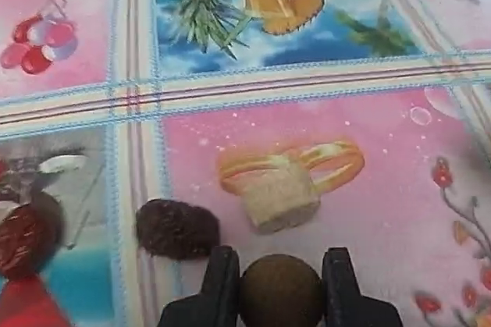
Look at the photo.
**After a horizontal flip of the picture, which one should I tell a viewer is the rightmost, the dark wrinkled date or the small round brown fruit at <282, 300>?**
the dark wrinkled date

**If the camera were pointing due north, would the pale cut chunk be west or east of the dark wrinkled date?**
east

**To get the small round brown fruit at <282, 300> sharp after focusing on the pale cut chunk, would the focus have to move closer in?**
yes

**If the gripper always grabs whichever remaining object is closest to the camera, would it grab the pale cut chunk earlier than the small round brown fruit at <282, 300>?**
no

